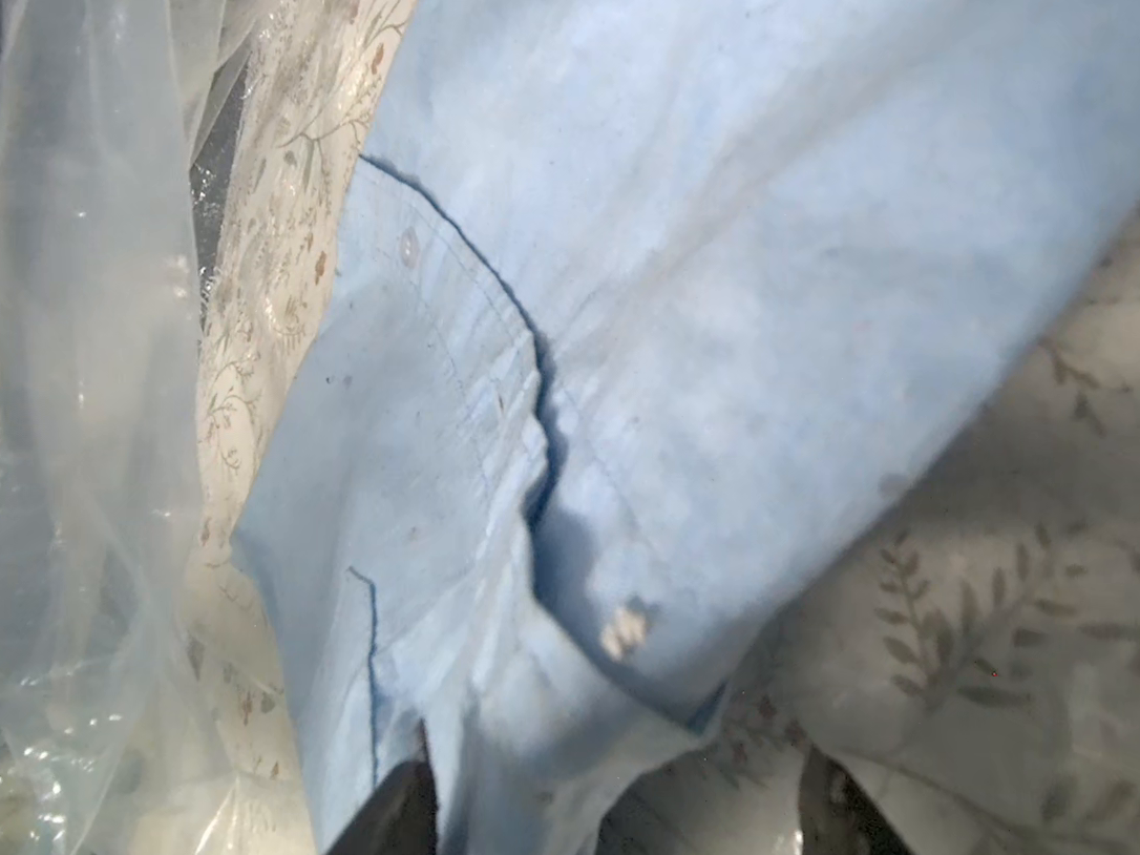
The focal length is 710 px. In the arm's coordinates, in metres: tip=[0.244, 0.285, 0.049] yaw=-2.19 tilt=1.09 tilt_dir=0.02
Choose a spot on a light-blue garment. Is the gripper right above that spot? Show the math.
Light-blue garment: at (825, 42)
Where the gripper would land: (793, 773)
Offset right in the picture ≈ 0.036 m
Offset up in the picture ≈ 0.097 m
Picture right, in the arm's axes = (cos(yaw), sin(yaw)) = (cos(-2.19), sin(-2.19)) = (-0.580, -0.814)
Picture up, in the arm's axes = (-sin(yaw), cos(yaw)) = (0.814, -0.580)
Move = offset right × picture right + offset up × picture up = 0.036 × (-0.580, -0.814) + 0.097 × (0.814, -0.580) = (0.058, -0.086) m
Goal = tip + move = (0.244, 0.285) + (0.058, -0.086) = (0.302, 0.199) m
Length of the move = √(0.058² + (-0.086)²) = 0.104 m
Lined up (within 0.02 m)? 0.104 ≥ 0.02, so no
